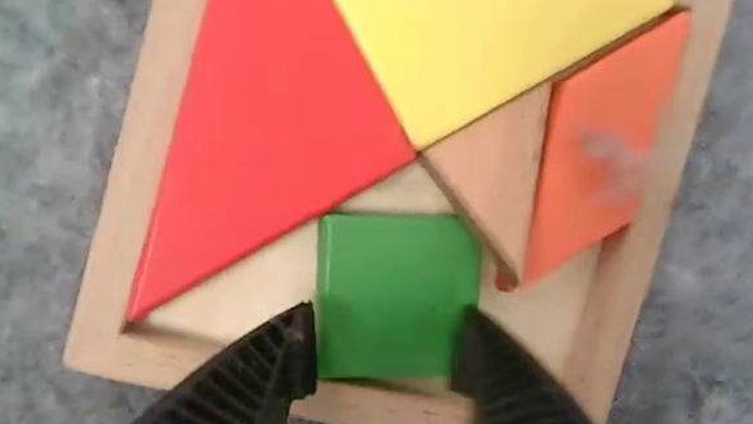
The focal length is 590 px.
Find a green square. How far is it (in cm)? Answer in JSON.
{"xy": [398, 295], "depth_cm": 13.3}
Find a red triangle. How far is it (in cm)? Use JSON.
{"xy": [260, 138], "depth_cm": 12.6}
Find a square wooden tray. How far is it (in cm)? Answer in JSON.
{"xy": [133, 177], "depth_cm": 12.5}
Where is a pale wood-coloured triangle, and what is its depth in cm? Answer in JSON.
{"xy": [489, 185], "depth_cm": 13.1}
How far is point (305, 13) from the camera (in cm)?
12.6
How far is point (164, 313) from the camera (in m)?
0.13
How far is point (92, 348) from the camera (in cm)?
12.5
